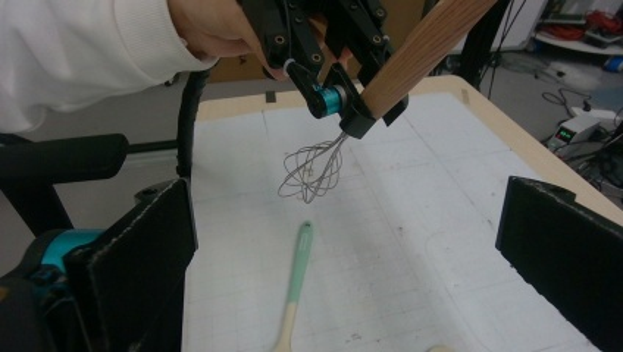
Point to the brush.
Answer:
(296, 289)

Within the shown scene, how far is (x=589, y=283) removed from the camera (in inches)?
2.61

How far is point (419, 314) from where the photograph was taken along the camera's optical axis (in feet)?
1.057

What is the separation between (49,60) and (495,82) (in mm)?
2283

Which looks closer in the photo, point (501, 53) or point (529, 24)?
point (529, 24)

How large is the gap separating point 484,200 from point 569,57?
8.492ft

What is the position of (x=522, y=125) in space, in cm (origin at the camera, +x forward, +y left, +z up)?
(167.8, -111.3, 26.3)

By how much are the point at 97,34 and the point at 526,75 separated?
247.6cm

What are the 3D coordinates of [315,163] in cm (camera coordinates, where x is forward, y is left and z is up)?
(48.8, -0.5, 1.8)

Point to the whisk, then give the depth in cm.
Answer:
(312,170), 47.3 cm

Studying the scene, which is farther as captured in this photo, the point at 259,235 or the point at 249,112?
the point at 249,112

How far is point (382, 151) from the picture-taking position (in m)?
0.509

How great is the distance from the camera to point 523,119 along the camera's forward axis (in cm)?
171.9

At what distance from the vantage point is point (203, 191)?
44.3cm

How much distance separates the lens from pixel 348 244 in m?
0.383

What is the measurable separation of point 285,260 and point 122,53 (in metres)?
0.256

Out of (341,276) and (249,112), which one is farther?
(249,112)

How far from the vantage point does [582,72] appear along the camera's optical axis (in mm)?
2111

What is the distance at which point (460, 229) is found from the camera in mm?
399
